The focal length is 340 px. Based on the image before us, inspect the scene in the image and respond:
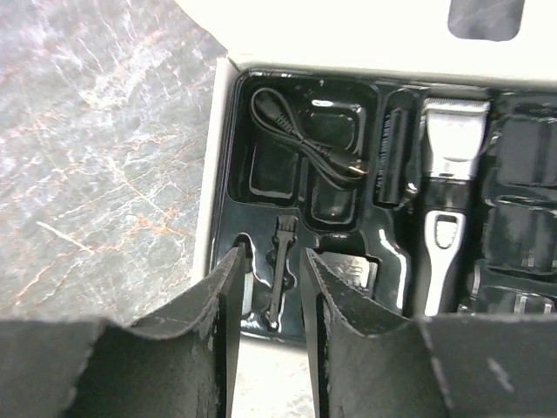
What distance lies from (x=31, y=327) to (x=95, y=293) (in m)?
0.34

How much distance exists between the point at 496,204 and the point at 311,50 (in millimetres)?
163

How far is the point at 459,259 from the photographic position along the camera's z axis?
23.3 centimetres

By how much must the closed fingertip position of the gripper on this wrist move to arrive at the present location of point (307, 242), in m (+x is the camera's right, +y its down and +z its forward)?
(0.024, 0.003, 0.098)

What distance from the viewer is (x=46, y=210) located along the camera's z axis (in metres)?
0.34

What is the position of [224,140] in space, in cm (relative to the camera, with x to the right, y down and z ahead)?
(-3.8, -5.1, 25.1)

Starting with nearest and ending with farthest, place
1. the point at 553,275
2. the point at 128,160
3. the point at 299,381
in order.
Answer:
1. the point at 553,275
2. the point at 299,381
3. the point at 128,160

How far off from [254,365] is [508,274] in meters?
0.21

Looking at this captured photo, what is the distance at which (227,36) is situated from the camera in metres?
0.22

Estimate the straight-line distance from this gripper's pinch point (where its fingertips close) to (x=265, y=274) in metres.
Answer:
0.10

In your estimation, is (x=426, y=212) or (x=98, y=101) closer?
(x=426, y=212)

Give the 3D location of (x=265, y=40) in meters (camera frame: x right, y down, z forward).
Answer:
(-0.007, -0.113, 0.227)

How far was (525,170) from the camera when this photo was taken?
225 millimetres

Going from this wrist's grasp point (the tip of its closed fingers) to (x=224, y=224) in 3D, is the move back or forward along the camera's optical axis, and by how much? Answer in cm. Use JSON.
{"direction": "forward", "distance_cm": 10.4}

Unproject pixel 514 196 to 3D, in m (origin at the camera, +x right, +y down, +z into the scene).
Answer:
(0.159, -0.009, 0.225)

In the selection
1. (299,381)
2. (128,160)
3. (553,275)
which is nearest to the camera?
(553,275)

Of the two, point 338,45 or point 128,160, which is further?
point 128,160

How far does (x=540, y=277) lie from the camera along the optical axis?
22.5 cm

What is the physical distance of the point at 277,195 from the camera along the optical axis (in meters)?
0.29

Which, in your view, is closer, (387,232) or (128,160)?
(387,232)

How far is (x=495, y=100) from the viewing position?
0.759 feet

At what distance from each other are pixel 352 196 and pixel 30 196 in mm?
319

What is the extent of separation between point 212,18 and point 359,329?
0.688ft

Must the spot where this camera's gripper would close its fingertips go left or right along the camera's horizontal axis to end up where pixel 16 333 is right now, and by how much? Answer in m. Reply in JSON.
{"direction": "left", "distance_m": 0.024}

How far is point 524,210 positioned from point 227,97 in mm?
219

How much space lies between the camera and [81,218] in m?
0.33

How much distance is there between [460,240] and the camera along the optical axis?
23.0cm
